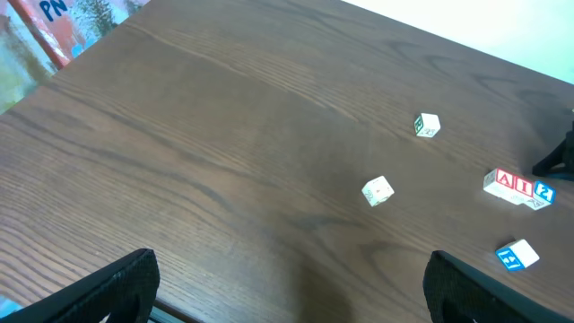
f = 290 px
how wide is the block at (517, 255), more than 110 millimetres?
A: Yes B: No
B

how wide is the white cube at (378, 191), more than 19 millimetres?
A: No B: Yes
B

